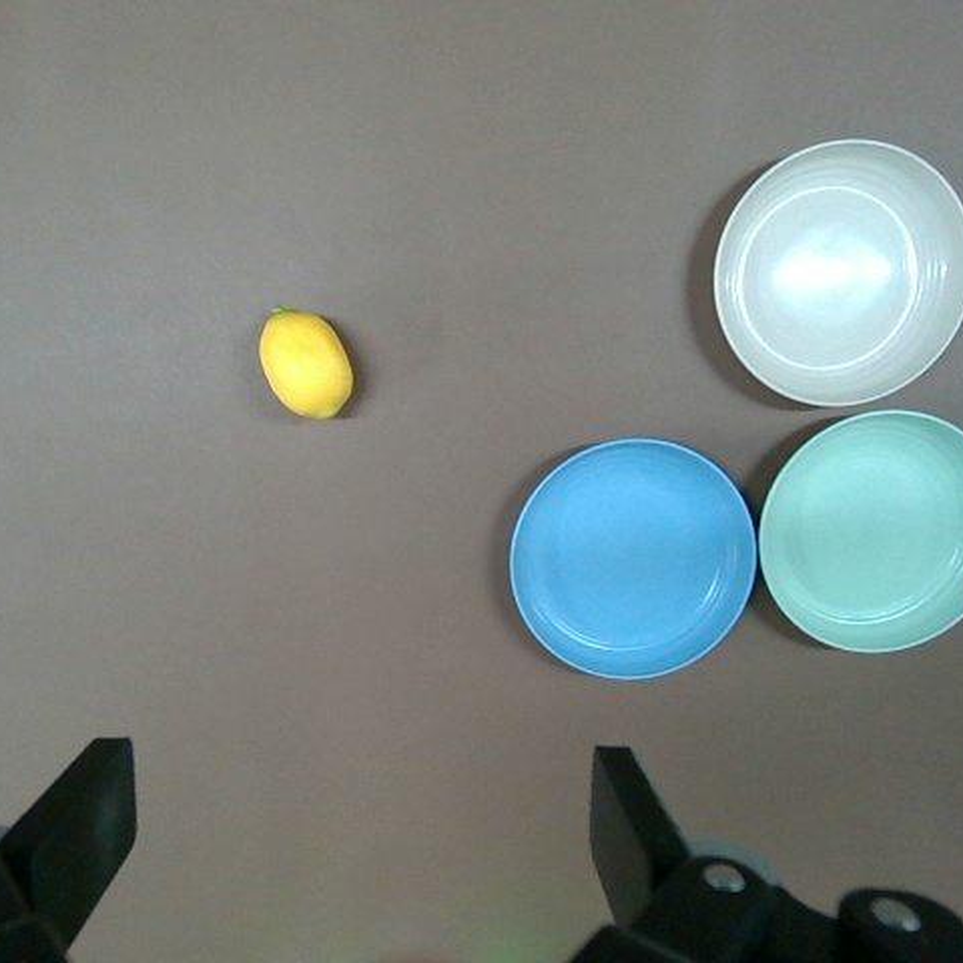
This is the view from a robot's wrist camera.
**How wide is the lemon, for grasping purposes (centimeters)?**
6.0 centimeters

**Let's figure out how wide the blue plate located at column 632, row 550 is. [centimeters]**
19.7 centimeters

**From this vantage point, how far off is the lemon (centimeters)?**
56.8 centimeters

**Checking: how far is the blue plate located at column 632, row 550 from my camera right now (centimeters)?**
63.8 centimeters

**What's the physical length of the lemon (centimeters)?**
9.0 centimeters

